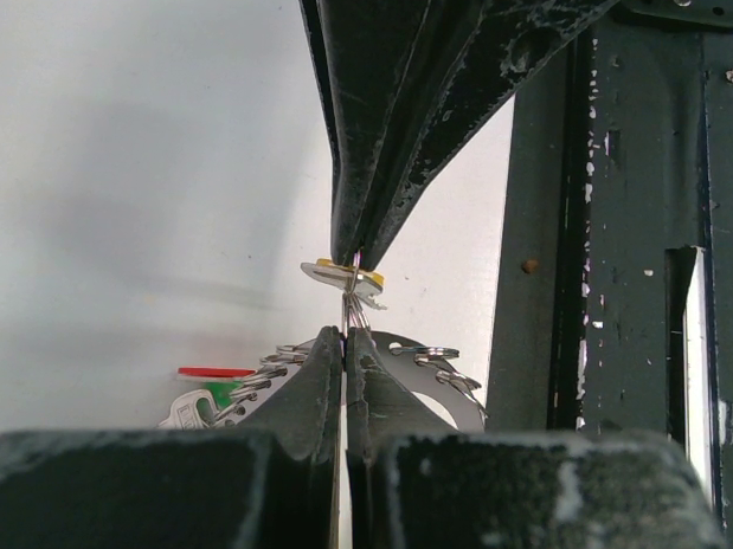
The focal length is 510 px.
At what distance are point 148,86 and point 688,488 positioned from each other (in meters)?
0.30

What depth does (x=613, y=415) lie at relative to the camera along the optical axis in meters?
0.23

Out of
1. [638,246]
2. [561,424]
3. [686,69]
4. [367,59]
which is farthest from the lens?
[686,69]

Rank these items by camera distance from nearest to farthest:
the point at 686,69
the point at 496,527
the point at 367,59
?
1. the point at 496,527
2. the point at 367,59
3. the point at 686,69

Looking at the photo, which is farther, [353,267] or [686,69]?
[686,69]

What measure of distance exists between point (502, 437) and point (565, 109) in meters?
0.30

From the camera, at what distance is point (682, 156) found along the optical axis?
0.27m

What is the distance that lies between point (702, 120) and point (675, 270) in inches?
3.60

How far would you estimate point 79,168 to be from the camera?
0.26 metres

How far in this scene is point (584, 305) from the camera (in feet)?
0.80

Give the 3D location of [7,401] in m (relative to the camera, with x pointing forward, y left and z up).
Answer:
(0.219, 0.159, -0.056)

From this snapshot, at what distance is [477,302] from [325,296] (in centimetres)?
7.2

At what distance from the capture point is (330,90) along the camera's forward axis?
0.10 meters

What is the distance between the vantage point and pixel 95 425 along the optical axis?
21.8 cm

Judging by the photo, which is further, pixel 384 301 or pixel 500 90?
pixel 384 301

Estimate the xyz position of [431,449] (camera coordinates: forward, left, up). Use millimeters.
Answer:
(33, -4, -11)

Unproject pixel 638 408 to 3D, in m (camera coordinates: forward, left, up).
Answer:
(0.230, -0.122, -0.060)

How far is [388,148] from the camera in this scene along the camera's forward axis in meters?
0.11

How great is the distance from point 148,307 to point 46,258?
5.7cm

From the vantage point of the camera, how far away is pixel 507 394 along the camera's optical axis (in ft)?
0.80

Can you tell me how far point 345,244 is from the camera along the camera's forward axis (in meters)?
0.13

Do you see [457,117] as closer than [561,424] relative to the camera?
Yes

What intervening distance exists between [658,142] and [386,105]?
0.24 meters
